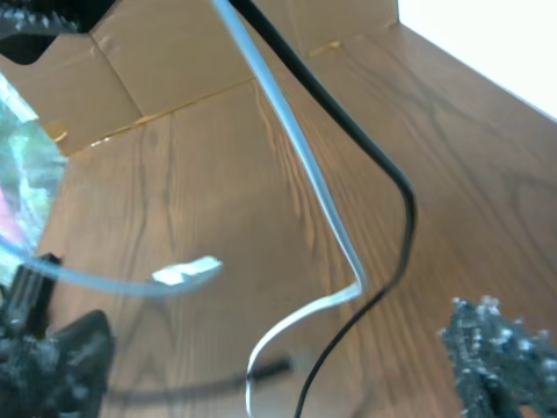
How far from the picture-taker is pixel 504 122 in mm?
515

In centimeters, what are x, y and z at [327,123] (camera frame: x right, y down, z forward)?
(8.2, -14.4, 63.6)

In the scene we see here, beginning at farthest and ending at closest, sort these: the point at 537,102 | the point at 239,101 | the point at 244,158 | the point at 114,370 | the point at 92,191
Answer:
1. the point at 239,101
2. the point at 92,191
3. the point at 244,158
4. the point at 537,102
5. the point at 114,370

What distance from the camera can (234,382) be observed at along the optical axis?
376 millimetres

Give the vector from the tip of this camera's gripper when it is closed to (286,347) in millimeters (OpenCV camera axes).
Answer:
(10, 107, 290)

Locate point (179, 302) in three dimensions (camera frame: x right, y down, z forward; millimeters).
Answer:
(-124, 116, 466)

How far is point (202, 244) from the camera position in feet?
1.722

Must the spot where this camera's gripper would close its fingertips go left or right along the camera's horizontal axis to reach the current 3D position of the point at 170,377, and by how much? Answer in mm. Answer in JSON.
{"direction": "left", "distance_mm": 114}

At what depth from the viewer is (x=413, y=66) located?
26.62 inches

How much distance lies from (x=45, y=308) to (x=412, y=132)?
0.587 meters

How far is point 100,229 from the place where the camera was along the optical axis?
62.1 cm

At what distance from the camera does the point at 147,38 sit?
2.466 ft

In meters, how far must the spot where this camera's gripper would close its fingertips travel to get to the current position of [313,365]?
0.296

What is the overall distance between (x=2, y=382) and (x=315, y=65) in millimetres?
814

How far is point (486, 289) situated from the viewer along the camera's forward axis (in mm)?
367

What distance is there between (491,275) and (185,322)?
0.335 meters

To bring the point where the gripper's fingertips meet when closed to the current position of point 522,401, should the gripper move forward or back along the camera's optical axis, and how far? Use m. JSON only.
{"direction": "back", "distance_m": 0.025}

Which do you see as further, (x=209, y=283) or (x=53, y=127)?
(x=53, y=127)

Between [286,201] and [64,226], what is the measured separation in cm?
41.4

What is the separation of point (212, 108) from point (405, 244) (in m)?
0.531

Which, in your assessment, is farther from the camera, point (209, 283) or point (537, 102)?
point (537, 102)

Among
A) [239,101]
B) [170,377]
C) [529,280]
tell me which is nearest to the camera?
[529,280]

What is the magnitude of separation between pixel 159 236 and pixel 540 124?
545 mm

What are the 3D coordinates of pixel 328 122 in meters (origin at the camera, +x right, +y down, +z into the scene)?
(0.084, -0.145, 0.635)

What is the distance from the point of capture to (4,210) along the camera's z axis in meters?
0.923

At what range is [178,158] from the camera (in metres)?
0.702

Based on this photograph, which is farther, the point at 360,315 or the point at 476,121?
the point at 476,121
